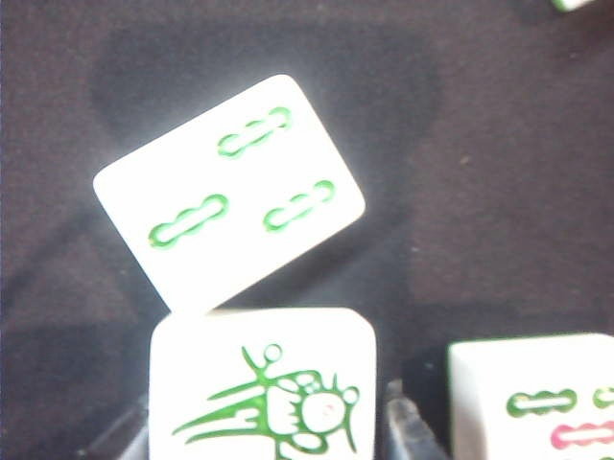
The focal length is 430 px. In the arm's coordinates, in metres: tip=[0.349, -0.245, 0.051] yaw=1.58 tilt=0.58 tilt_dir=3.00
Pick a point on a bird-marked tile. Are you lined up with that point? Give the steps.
Bird-marked tile: at (265, 393)
Going straight down, the gripper lands at: (272, 405)
Offset right in the image ≈ -0.001 m
Offset up in the image ≈ 0.006 m
Image right, in the arm's axes = (cos(yaw), sin(yaw)) = (cos(1.58), sin(1.58)) = (-0.009, 1.000)
Image up, in the arm's axes = (-sin(yaw), cos(yaw)) = (-1.000, -0.009)
Move = offset right × image right + offset up × image up = -0.001 × (-0.009, 1.000) + 0.006 × (-1.000, -0.009) = (-0.006, -0.001) m
Goal = tip + move = (0.349, -0.245) + (-0.006, -0.001) = (0.343, -0.246) m
Length of the move = √((-0.006)² + (-0.001)²) = 0.006 m
Lined up (within 0.02 m)? 0.006 < 0.02, so yes
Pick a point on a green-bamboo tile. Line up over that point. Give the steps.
Green-bamboo tile: at (230, 193)
Going straight down, the gripper lands at: (272, 405)
Offset right in the image ≈ -0.010 m
Offset up in the image ≈ 0.044 m
Image right, in the arm's axes = (cos(yaw), sin(yaw)) = (cos(1.58), sin(1.58)) = (-0.009, 1.000)
Image up, in the arm's axes = (-sin(yaw), cos(yaw)) = (-1.000, -0.009)
Move = offset right × image right + offset up × image up = -0.010 × (-0.009, 1.000) + 0.044 × (-1.000, -0.009) = (-0.044, -0.010) m
Goal = tip + move = (0.349, -0.245) + (-0.044, -0.010) = (0.305, -0.255) m
Length of the move = √((-0.044)² + (-0.010)²) = 0.045 m
Lined up already (within 0.02 m)? 0.045 ≥ 0.02, so no
